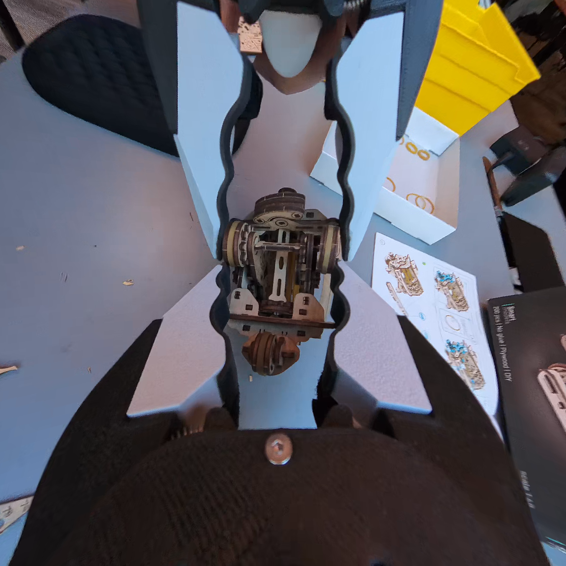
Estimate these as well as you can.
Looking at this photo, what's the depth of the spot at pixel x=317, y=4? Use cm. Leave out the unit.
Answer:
8.9
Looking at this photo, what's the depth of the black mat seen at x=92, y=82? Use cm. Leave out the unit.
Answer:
19.9
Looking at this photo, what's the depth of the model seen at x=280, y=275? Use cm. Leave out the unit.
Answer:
14.4
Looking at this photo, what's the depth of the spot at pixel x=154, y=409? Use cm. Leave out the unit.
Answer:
6.1
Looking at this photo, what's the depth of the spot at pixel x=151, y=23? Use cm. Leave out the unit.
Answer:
8.5
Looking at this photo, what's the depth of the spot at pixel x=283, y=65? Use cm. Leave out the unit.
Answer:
11.4
